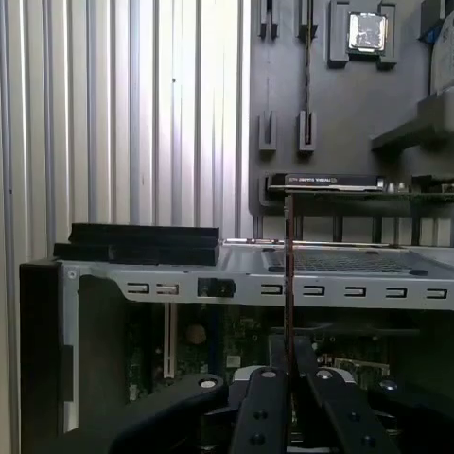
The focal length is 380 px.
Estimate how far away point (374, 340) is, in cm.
36.1
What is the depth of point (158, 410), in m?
0.10
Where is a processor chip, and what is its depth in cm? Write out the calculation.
Position in the image: (367, 33)
Edges: (349, 32), (385, 34)
Apparent size = √((385 - 349)² + (34 - 32)²) = 36 px
Actual size ≈ 3.3 cm
Distance from the camera = focal length × actual size / apparent size = 380 × 3.3 / 36 = 34.8 cm
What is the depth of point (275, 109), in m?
0.35
